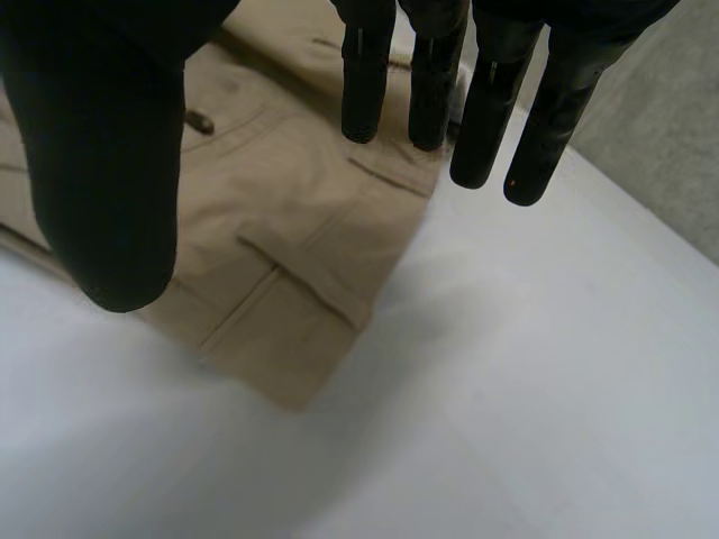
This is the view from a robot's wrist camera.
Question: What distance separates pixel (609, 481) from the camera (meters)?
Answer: approximately 0.188 m

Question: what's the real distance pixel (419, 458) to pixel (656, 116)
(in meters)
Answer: approximately 0.587 m

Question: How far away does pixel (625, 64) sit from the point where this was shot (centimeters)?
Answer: approximately 56.6 cm

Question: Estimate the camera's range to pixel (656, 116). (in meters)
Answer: approximately 0.552 m

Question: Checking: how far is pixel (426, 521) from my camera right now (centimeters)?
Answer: approximately 14.7 cm

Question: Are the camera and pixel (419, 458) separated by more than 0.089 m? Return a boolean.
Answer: true

